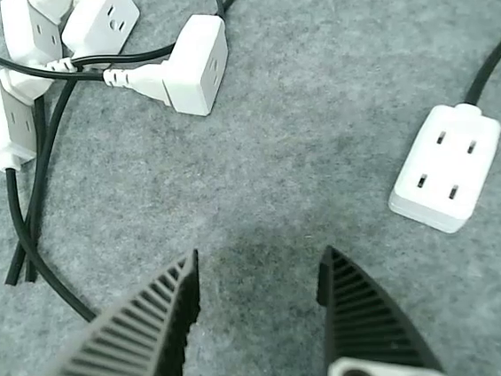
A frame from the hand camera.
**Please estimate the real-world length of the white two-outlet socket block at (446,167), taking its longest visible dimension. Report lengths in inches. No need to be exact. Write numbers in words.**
Two inches

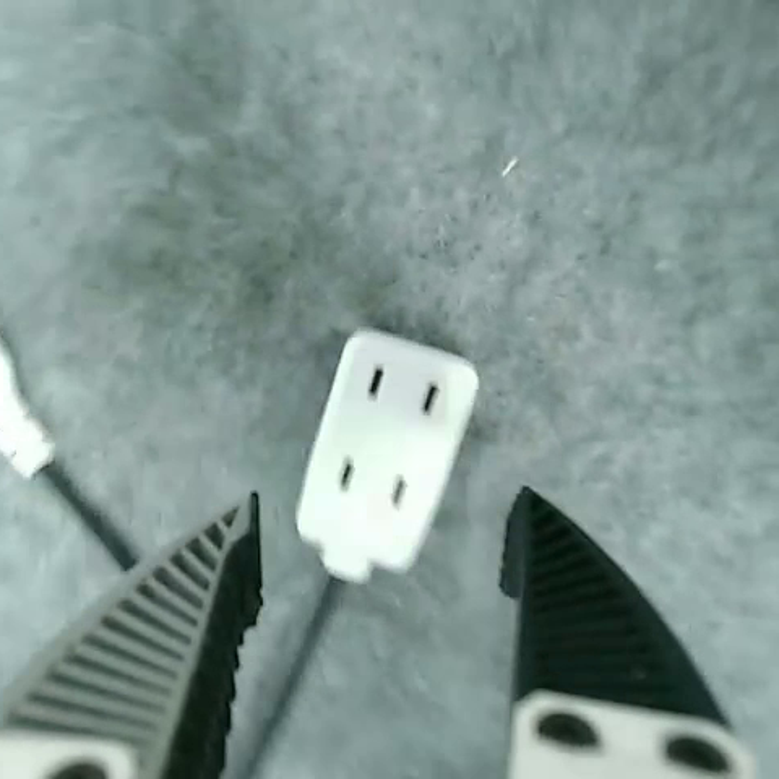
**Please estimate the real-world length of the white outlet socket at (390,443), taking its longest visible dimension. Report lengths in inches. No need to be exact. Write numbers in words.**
Two inches

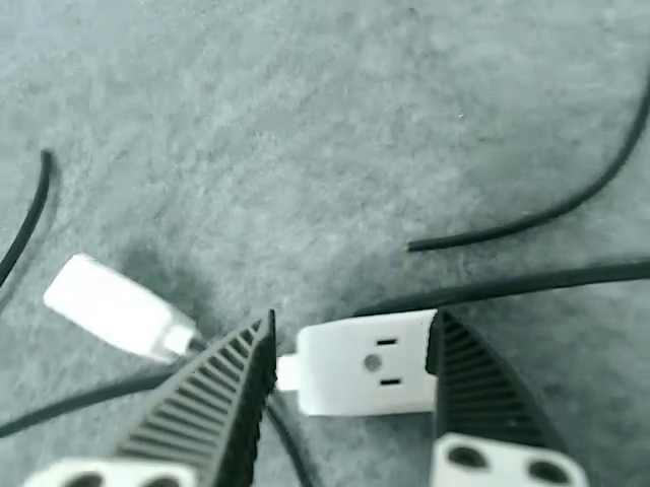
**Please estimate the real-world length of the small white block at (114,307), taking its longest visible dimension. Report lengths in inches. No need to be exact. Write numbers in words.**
Two inches

